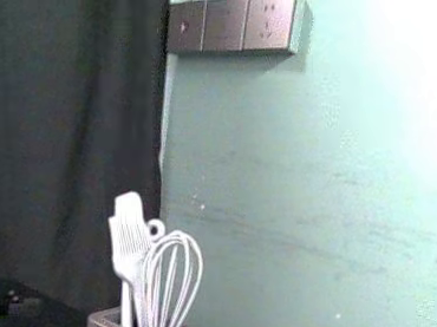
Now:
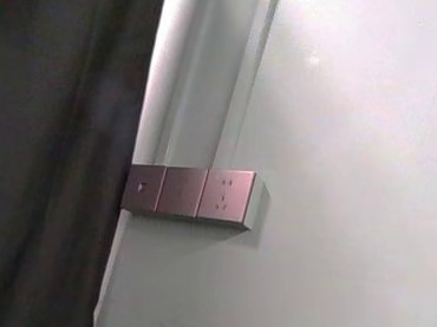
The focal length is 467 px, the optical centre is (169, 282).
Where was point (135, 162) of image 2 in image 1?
[174, 1]
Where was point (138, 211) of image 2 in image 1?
[185, 53]
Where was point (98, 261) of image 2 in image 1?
[155, 109]
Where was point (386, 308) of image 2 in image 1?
[429, 111]
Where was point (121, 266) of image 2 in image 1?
[175, 110]
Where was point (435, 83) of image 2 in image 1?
out of view
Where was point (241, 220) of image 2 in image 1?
[286, 45]
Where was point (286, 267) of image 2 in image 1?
[333, 86]
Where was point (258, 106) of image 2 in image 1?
out of view
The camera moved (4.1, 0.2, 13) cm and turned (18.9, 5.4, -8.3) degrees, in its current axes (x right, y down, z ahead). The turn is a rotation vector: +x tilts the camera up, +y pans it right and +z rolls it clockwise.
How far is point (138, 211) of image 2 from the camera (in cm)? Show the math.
Same point in image 1: (185, 53)
Lens distortion: small
Without the rotation = (185, 53) rotated by (-18.9, -5.4, 8.3) degrees = (161, 224)
Shift in x = 161 − 138 = 23 px
Pixels from centre = 161 − 169 = -8 px
Depth = (focal length × move right − pixels from centre × move ahead) / shift = (467 × 4.1 − (-8) × 13) / 23 = (1914.7 − (-104)) / 23 = 2018.7 / 23 = 87.8 cm
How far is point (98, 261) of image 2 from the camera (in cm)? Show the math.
Same point in image 1: (155, 109)
Lens distortion: small
Without the rotation = (155, 109) rotated by (-18.9, -5.4, 8.3) degrees = (126, 266)
Shift in x = 126 − 98 = 28 px
Pixels from centre = 126 − 169 = -43 px
Depth = (focal length × move right − pixels from centre × move ahead) / shift = (467 × 4.1 − (-43) × 13) / 28 = (1914.7 − (-559)) / 28 = 2473.7 / 28 = 88.3 cm
